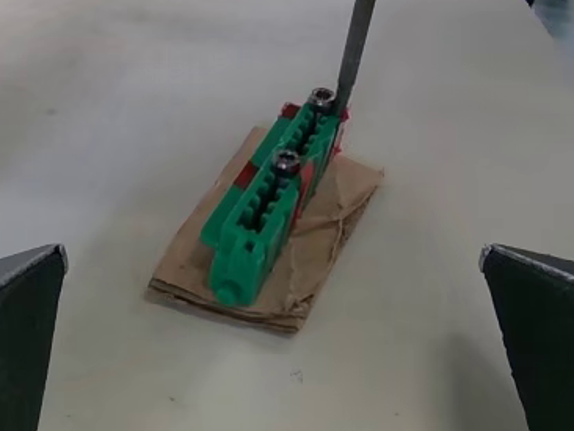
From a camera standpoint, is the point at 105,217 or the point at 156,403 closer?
the point at 156,403

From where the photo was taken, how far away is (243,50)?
6.43 inches

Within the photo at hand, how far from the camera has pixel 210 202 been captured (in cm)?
11.6

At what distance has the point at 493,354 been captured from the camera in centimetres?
10.4

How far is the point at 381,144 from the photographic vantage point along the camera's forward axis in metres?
0.140

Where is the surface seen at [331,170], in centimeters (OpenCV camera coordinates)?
(0.9, -0.9, 12.7)

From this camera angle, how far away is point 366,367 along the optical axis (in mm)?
100

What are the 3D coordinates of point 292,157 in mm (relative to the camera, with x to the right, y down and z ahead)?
(1, -10, 106)

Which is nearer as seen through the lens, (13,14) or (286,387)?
(286,387)

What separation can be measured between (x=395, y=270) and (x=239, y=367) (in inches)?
1.40

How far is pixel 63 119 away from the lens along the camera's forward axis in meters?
0.136

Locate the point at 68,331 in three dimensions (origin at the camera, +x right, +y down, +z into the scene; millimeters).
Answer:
(-36, 19, 97)

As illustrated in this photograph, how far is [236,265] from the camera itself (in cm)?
9.8

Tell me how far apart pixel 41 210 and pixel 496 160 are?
3.85 inches

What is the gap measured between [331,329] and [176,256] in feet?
0.097

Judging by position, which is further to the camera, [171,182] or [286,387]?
[171,182]

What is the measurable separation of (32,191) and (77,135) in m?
0.019

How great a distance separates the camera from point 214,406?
9.1 cm

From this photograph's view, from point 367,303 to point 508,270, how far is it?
24 millimetres

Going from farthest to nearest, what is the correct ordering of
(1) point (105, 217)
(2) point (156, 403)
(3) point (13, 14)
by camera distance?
(3) point (13, 14), (1) point (105, 217), (2) point (156, 403)

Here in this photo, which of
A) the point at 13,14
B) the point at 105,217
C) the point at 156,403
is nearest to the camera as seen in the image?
the point at 156,403

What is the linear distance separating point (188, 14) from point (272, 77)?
0.038 metres

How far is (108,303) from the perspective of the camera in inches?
4.01
